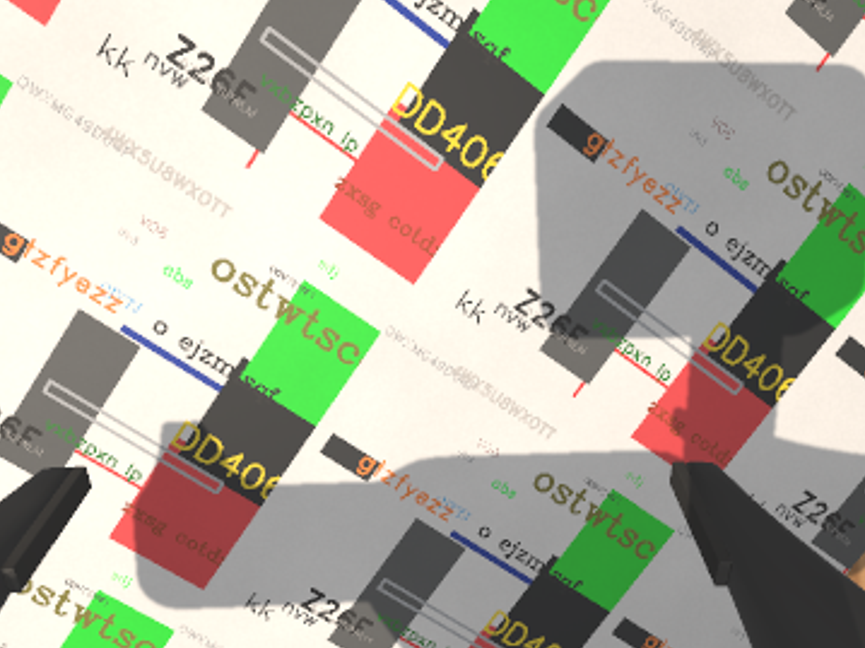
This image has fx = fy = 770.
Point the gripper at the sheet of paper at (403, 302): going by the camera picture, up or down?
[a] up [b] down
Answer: a
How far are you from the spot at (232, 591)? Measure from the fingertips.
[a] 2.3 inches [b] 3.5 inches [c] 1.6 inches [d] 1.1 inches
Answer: a
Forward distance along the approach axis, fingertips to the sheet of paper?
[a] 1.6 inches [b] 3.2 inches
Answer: a
